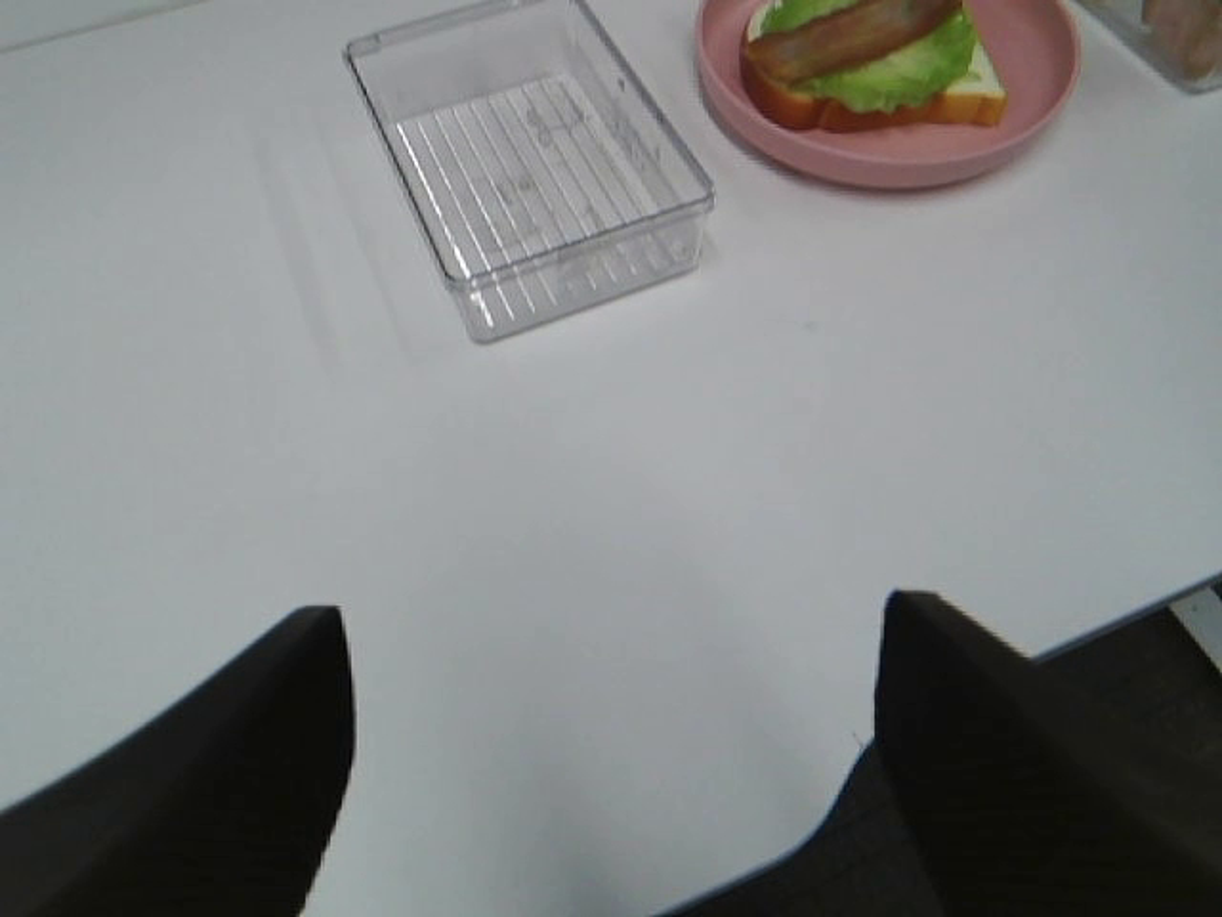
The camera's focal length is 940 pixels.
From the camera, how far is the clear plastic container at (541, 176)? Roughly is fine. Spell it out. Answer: five hundred seventeen millimetres
